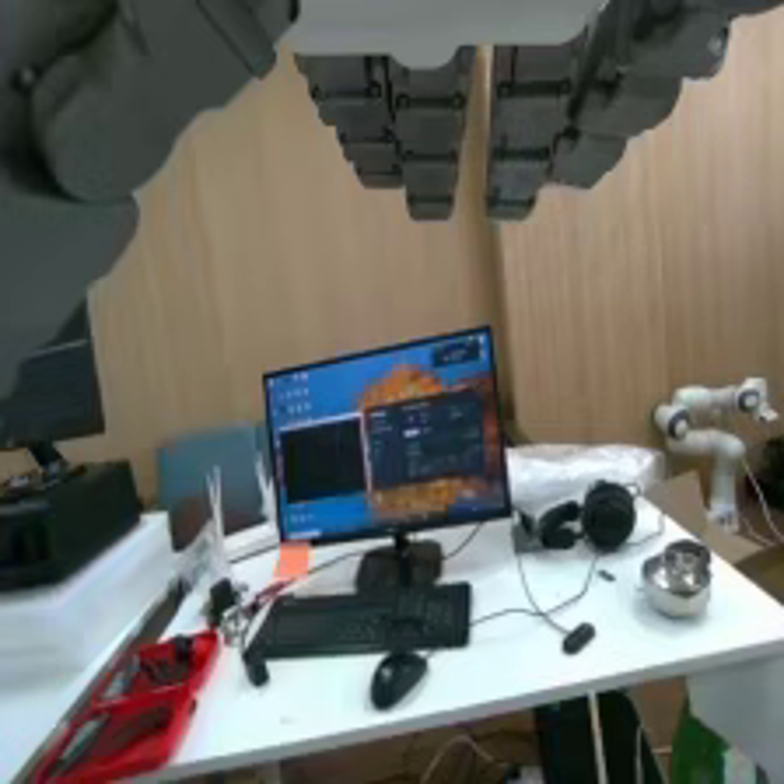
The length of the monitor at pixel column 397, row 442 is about 535mm.
